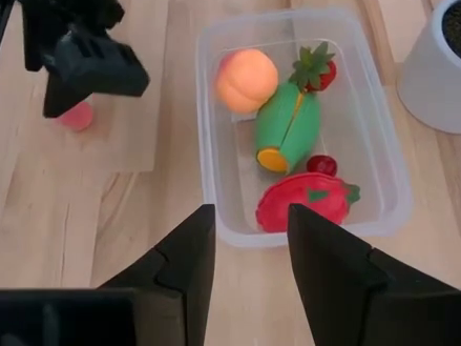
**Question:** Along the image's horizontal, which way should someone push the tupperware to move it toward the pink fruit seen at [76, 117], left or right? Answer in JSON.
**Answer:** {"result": "left"}

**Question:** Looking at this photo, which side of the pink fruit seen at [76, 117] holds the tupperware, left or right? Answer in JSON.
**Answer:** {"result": "right"}

